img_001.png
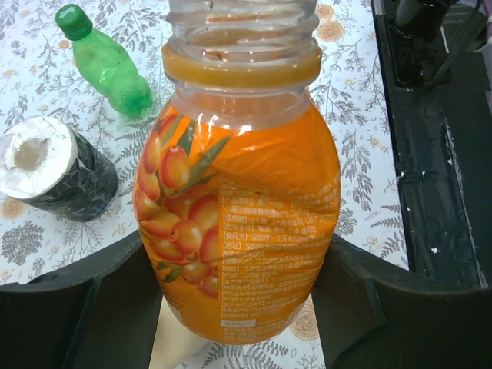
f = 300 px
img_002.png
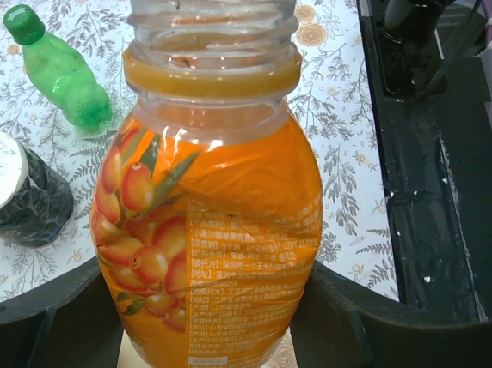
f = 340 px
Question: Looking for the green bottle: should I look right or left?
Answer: left

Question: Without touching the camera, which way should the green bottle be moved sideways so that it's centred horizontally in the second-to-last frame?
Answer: right

